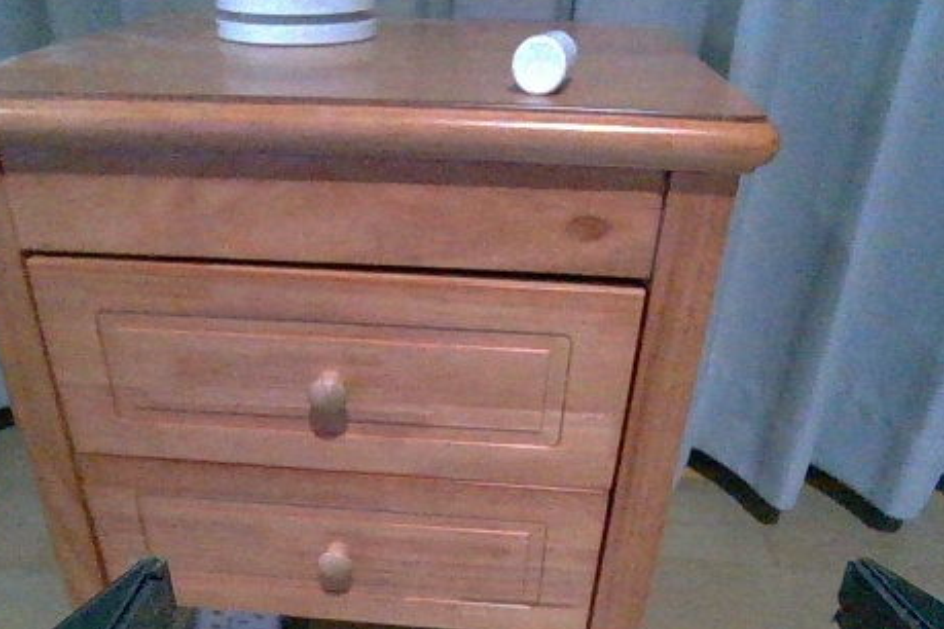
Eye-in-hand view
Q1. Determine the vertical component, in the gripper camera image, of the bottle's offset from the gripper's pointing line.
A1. 1.0 cm up

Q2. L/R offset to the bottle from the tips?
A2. 4.8 cm right

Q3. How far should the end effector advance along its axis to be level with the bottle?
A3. 39.7 cm

